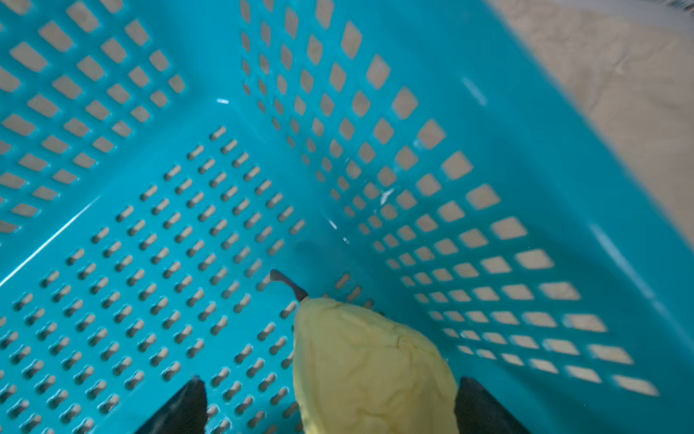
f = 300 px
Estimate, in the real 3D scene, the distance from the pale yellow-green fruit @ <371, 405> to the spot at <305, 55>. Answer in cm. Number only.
11.2
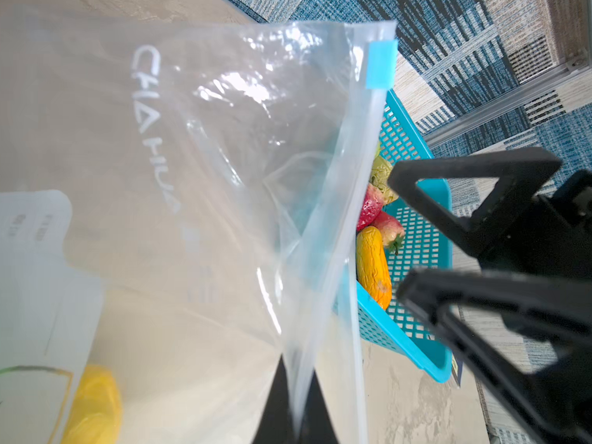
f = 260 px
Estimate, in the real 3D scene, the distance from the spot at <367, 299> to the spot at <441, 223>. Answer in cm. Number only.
10.0
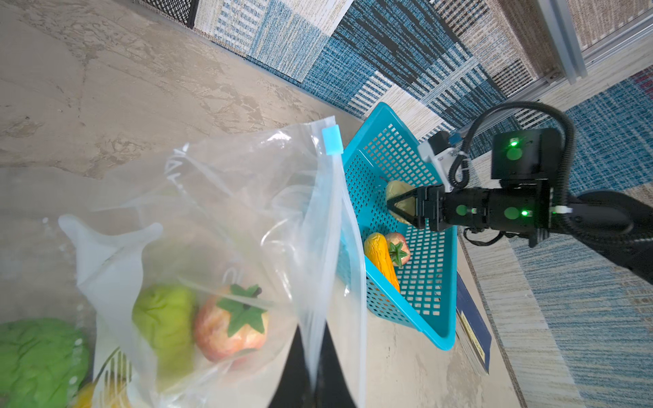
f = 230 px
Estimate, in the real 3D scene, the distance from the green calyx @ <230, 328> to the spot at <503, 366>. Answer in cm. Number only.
70.4
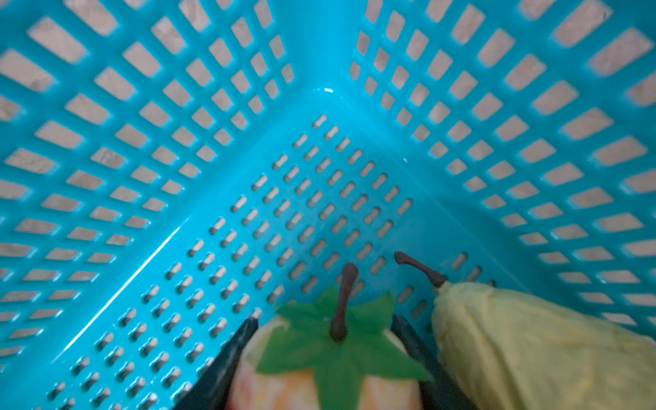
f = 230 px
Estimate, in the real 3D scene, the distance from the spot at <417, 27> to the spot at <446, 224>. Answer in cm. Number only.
8.3
